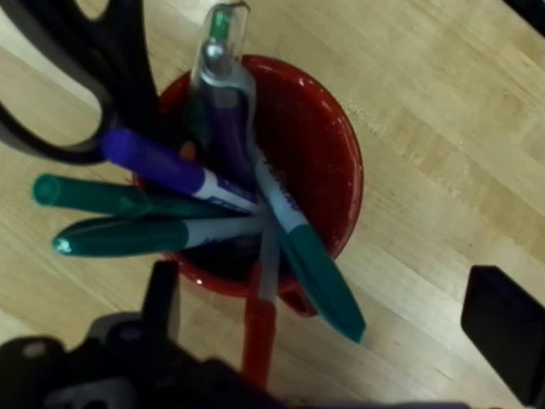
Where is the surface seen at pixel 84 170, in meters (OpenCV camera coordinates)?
(-0.092, -0.017, 0.251)

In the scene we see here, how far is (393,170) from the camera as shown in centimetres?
31.4

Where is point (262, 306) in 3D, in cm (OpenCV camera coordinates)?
(-0.3, 3.5, 17.8)

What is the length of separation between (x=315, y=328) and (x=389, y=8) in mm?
190

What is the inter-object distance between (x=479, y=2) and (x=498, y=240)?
0.482 feet

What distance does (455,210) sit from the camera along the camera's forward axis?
12.90 inches

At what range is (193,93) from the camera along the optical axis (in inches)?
6.68

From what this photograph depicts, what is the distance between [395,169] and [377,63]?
6.2cm

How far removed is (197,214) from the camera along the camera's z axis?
0.190 m

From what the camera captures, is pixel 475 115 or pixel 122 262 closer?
pixel 122 262

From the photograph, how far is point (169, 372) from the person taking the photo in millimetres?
93

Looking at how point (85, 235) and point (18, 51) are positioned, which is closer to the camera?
point (85, 235)

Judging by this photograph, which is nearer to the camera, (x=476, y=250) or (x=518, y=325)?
(x=518, y=325)

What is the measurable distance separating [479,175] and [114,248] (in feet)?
0.843

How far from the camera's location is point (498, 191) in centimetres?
33.9

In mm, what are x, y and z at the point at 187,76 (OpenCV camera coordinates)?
(-30, -46, 187)

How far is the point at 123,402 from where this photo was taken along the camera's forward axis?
0.358 ft

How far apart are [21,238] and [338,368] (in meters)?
0.184

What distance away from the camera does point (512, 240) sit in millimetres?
341

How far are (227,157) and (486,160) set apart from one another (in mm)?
203

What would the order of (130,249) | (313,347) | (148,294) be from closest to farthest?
(148,294), (130,249), (313,347)

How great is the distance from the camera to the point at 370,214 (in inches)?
12.12

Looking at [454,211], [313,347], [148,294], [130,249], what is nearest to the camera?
[148,294]
